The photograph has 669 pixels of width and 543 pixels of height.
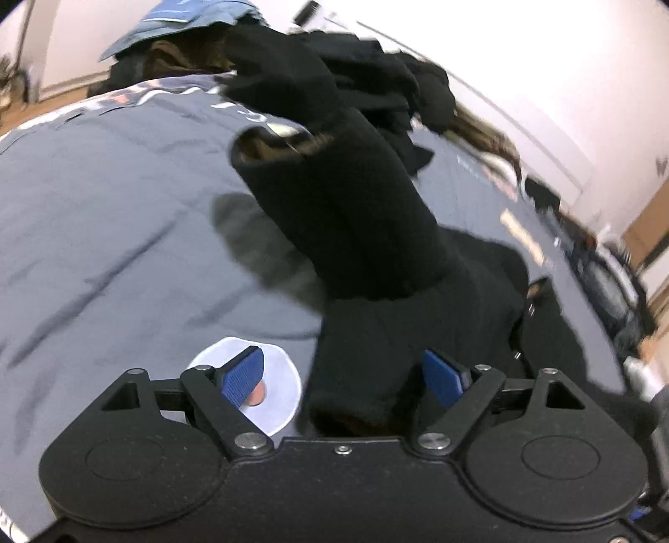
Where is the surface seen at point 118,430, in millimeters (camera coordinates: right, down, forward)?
(-51, 35, 50)

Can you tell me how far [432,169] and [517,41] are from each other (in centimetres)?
139.9

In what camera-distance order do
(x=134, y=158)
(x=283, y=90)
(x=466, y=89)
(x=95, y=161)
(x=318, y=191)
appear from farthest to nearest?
(x=466, y=89) → (x=283, y=90) → (x=134, y=158) → (x=95, y=161) → (x=318, y=191)

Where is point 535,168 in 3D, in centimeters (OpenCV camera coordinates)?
(118.1, -66.1, 158.6)

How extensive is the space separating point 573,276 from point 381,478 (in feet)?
4.112

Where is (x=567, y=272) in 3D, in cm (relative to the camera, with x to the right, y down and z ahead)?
(80.0, -1.0, 91.4)

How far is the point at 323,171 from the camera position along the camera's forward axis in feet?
0.573

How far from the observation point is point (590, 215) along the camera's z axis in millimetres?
1649

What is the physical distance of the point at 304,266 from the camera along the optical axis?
0.270 m

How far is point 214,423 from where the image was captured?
0.207 feet

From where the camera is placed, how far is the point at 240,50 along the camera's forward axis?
0.433 meters

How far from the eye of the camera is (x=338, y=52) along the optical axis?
1.653 feet

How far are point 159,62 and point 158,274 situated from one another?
0.805m

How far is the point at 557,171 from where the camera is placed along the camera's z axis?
1.554m

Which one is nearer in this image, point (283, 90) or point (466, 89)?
point (283, 90)

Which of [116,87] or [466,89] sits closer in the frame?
[116,87]

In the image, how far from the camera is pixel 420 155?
57.4 cm

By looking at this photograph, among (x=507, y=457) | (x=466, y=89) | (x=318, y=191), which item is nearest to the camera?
(x=507, y=457)

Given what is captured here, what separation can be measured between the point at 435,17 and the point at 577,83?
94.5cm

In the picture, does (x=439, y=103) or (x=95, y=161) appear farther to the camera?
(x=439, y=103)

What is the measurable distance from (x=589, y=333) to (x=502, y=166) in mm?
1045

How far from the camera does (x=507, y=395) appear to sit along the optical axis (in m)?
0.085

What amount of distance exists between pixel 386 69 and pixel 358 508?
2.276 ft
